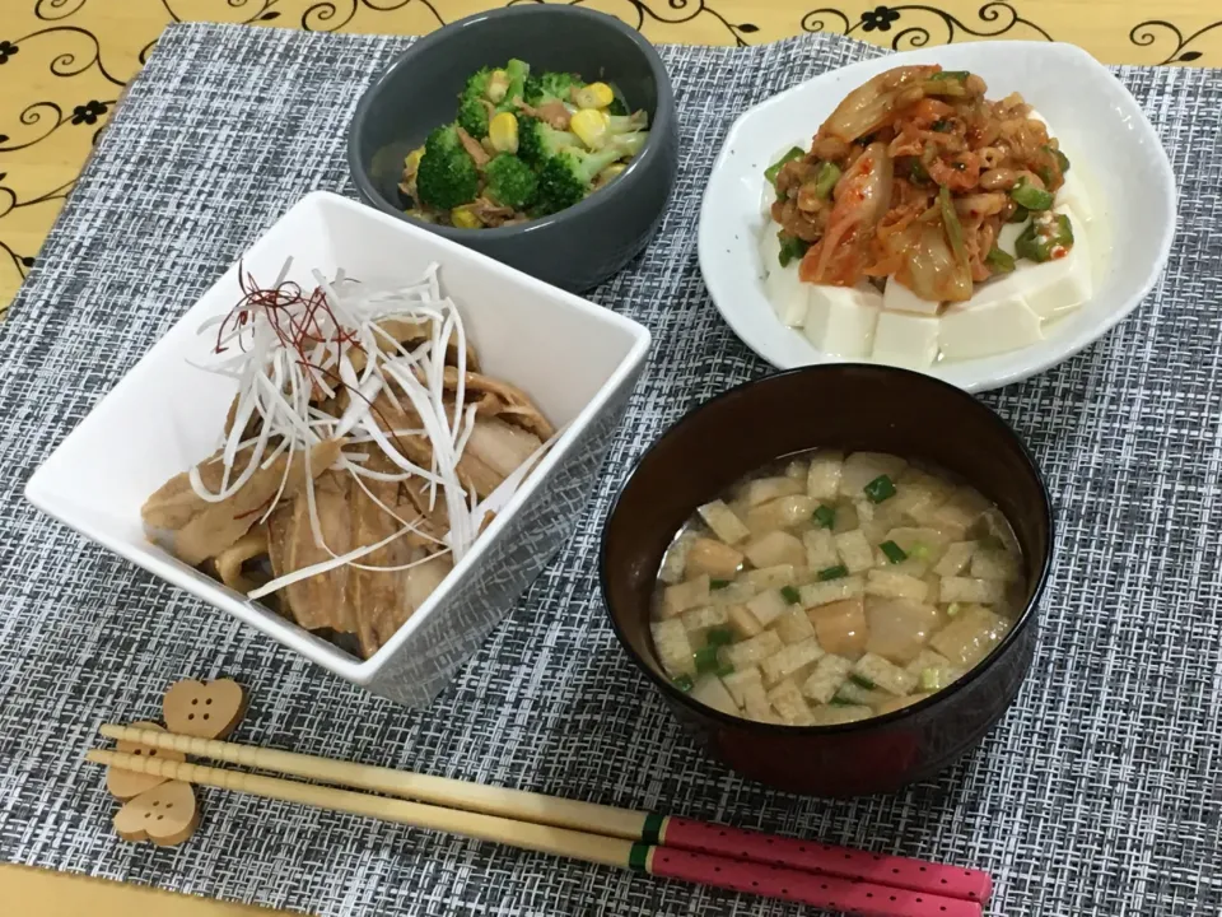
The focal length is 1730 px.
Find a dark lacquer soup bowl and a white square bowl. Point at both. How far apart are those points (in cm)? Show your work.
Dark lacquer soup bowl: at (845, 429), depth ≈ 46.1 cm
White square bowl: at (509, 350), depth ≈ 50.3 cm
Gap across the image ≈ 9.5 cm
Depth gap = 50.3 − 46.1 = 4.2 cm
Straight-line distance = √(gap across the image² + depth gap²) = √(9.5² + 4.2²) = 10.4 cm
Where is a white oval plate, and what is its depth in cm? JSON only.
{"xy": [1004, 69], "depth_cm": 52.9}
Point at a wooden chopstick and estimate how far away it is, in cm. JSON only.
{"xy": [591, 819], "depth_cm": 44.2}
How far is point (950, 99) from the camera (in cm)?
49.8
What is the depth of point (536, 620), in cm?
48.9
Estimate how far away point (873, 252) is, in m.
0.493
